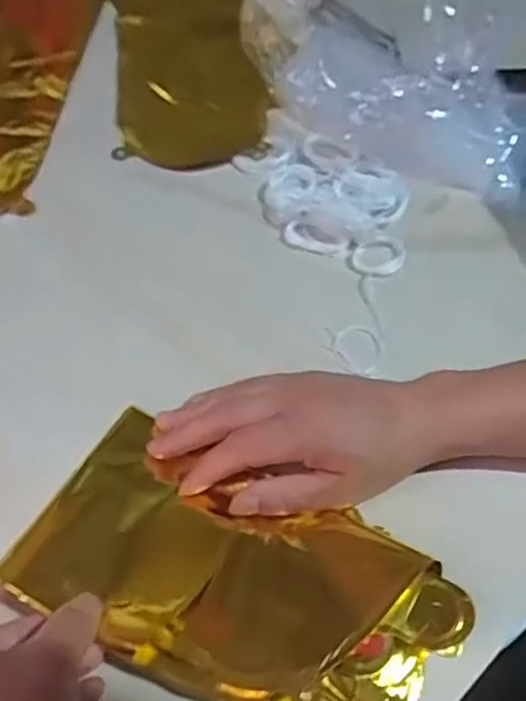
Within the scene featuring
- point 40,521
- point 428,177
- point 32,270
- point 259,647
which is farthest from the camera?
point 428,177

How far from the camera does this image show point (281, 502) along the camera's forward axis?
35.3 cm

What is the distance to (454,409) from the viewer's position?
364 mm

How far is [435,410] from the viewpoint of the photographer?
363 millimetres

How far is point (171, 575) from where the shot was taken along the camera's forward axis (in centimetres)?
33.5

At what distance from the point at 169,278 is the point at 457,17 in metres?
0.31

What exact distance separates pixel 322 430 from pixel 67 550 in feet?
0.49

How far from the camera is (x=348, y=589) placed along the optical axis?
0.33 metres

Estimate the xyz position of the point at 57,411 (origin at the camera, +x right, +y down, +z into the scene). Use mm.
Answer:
(-136, 45, 440)

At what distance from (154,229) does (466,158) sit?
0.790ft

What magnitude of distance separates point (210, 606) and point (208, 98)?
43.1 centimetres

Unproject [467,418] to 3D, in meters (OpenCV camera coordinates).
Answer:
(0.113, 0.040, 0.364)

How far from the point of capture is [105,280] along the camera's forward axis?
1.581 feet

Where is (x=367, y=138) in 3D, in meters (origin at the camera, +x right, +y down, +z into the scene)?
(0.079, -0.150, 0.540)

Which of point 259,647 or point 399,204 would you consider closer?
point 259,647

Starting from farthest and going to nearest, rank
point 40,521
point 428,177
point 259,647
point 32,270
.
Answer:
point 428,177, point 32,270, point 40,521, point 259,647

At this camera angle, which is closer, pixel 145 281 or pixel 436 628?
pixel 436 628

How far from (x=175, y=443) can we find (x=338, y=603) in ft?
0.42

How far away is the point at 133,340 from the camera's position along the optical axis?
46.3cm

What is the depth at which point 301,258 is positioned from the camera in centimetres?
49.6

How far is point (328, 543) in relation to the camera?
13.74 inches

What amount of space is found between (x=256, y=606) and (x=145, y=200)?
32.4 cm

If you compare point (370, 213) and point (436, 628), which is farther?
point (370, 213)
